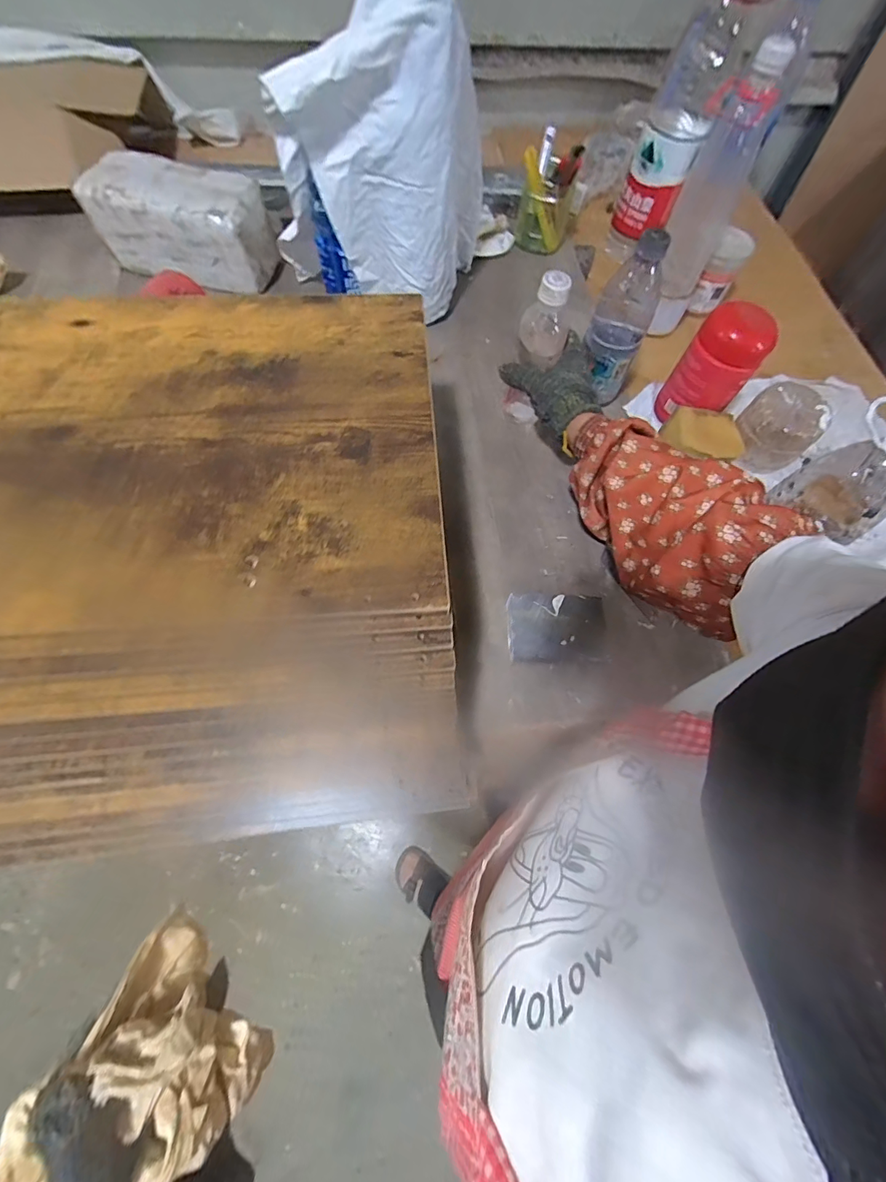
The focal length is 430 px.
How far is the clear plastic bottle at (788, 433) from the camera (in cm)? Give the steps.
Edges: (815, 389), (740, 465)
True size ≈ 13.6 cm
Apparent size = √((815 − 740)² + (465 − 389)²) = 107 px
Depth = focal length × true size / apparent size = 430 × 13.6 / 107 = 54.7 cm
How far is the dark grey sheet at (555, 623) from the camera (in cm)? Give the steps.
Edges: (507, 628), (605, 628)
True size ≈ 10.2 cm
Apparent size = 605 − 507 = 98 px
Depth = focal length × true size / apparent size = 430 × 10.2 / 98 = 44.8 cm
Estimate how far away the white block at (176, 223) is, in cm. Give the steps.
Edges: (74, 196), (276, 240)
True size ≈ 29.8 cm
Apparent size = √((276 − 74)² + (240 − 196)²) = 207 px
Depth = focal length × true size / apparent size = 430 × 29.8 / 207 = 61.9 cm
